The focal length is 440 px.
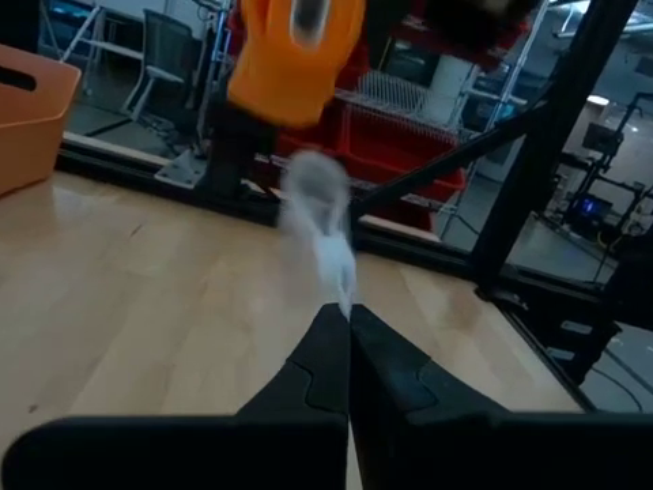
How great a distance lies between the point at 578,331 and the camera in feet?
2.114

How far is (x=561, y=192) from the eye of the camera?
5.301 metres

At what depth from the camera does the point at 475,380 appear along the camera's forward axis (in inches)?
14.83

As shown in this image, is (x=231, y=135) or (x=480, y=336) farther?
(x=231, y=135)

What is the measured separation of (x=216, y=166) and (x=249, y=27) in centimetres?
40.8

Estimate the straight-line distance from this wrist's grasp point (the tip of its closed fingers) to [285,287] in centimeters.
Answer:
31.5

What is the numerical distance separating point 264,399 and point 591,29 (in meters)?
0.584

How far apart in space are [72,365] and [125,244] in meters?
0.171

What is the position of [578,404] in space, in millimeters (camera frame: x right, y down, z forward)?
(222, 141, 395)

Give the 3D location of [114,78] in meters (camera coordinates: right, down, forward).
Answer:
(-1.947, -1.532, 3.943)

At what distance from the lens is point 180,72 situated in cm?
272.2

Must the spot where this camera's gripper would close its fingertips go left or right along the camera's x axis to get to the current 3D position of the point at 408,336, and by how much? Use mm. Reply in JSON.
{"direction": "right", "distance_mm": 71}

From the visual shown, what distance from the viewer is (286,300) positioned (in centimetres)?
40.0

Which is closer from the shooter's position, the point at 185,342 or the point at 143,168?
the point at 185,342

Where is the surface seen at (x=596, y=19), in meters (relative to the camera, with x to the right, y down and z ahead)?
(0.293, -0.245, 0.490)

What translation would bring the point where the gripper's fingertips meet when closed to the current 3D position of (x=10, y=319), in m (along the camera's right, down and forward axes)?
(-0.202, 0.026, 0.153)

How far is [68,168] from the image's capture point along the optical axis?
512 mm

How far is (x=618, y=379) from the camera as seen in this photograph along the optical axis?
239.7 cm

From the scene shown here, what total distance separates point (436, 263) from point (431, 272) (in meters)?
0.016

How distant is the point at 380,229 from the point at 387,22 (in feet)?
1.452

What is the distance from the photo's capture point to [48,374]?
23.4 cm

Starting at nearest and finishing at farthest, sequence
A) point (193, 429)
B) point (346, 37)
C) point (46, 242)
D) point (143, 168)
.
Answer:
point (193, 429) → point (346, 37) → point (46, 242) → point (143, 168)

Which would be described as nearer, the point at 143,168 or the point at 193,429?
the point at 193,429

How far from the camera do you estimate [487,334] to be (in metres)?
0.471

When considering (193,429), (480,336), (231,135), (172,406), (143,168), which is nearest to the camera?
(193,429)

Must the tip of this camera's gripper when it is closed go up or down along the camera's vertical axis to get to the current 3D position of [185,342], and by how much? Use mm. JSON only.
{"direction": "down", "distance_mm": 47}

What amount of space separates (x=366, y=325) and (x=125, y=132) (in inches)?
139.51
